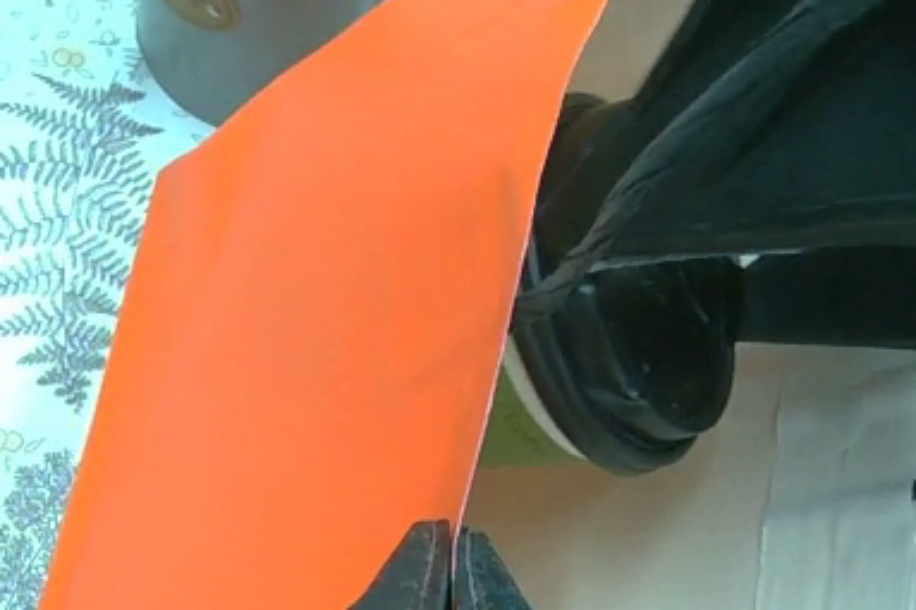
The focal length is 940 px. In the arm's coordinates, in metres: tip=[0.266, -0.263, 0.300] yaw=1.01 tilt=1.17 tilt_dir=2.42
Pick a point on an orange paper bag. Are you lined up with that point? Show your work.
Orange paper bag: pixel (295, 405)
Going straight down, the gripper lands at: (450, 550)
Gap right in the image ≈ -0.019 m
Gap up in the image ≈ 0.033 m
Image right, in the arm's axes = (cos(yaw), sin(yaw)) = (cos(1.01), sin(1.01)) = (0.532, 0.847)
Image up, in the arm's axes = (-sin(yaw), cos(yaw)) = (-0.847, 0.532)
Move = gap right × image right + gap up × image up = -0.019 × (0.532, 0.847) + 0.033 × (-0.847, 0.532) = (-0.038, 0.001) m
Goal = tip + move = (0.266, -0.263) + (-0.038, 0.001) = (0.228, -0.262) m
Length of the move = √((-0.038)² + 0.001²) = 0.038 m
Lined up (within 0.02 m)? 0.038 ≥ 0.02, so no
